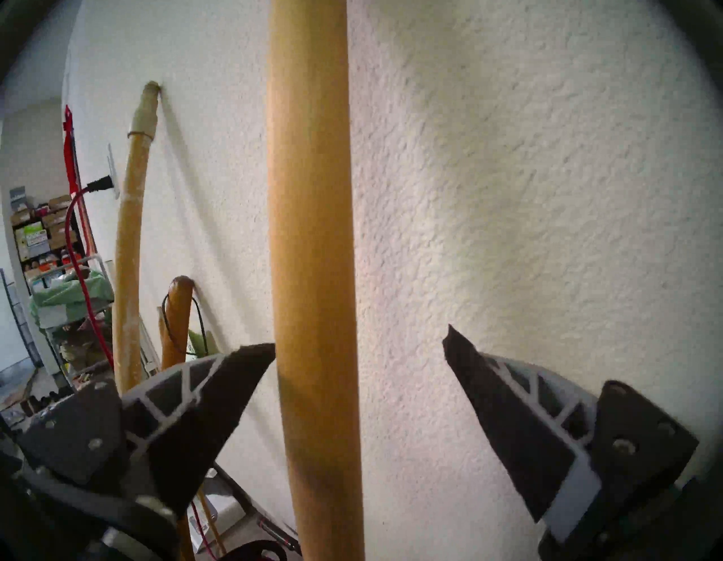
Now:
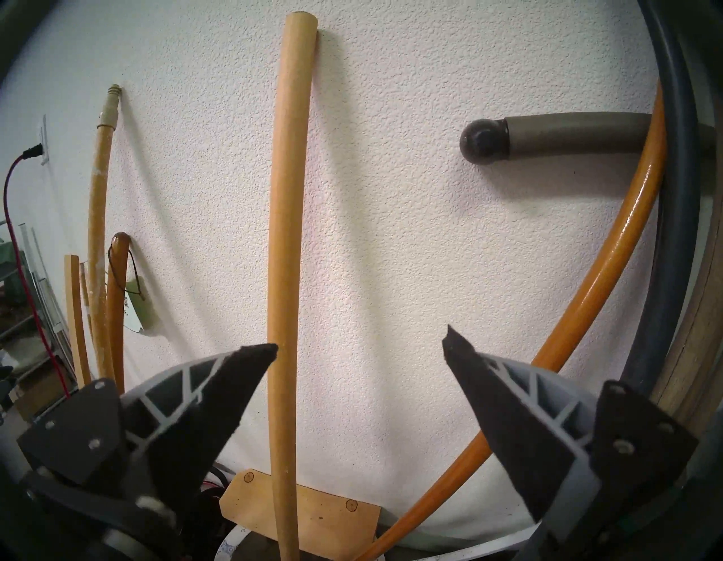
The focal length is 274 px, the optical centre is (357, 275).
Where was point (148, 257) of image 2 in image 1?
[212, 305]
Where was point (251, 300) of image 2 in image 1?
hidden
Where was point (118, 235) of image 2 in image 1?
[177, 281]
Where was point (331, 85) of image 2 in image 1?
out of view
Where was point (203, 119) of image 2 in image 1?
[251, 86]
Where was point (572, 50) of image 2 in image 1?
out of view
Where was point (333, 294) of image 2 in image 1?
hidden
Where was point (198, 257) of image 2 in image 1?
[266, 315]
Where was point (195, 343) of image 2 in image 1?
[273, 425]
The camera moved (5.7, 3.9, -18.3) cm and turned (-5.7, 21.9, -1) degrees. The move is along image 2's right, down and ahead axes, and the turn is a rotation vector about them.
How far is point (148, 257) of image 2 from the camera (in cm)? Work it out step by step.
Match in image 1: (212, 305)
Lens distortion: too large to triangulate
Depth by eye: about 43.7 cm
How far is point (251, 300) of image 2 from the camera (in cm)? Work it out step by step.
Match in image 1: hidden, so can't triangulate
Depth by eye: about 39.9 cm
